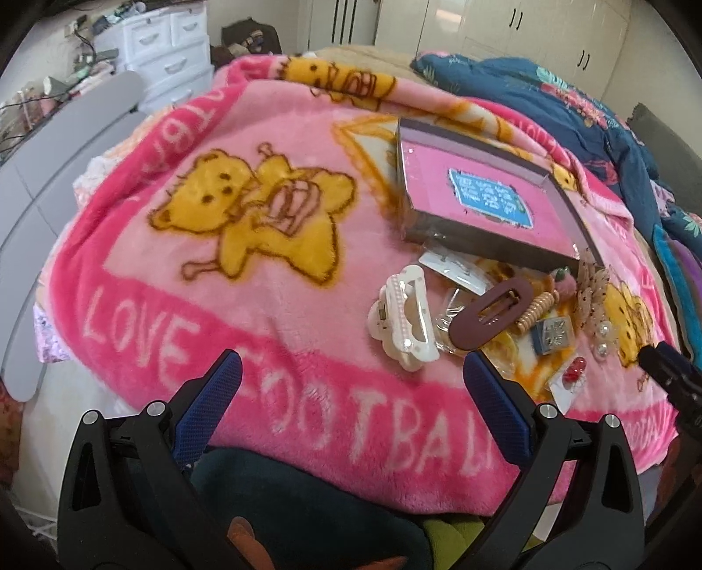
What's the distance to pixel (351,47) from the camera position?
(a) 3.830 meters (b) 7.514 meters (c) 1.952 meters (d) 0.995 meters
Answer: d
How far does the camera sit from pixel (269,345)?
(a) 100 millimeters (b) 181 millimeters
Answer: b
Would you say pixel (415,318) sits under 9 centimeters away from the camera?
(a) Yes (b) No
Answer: b
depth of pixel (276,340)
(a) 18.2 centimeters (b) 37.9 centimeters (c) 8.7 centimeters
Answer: a
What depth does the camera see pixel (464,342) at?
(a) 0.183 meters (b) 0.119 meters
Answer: a
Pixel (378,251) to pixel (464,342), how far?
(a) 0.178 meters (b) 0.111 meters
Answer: b
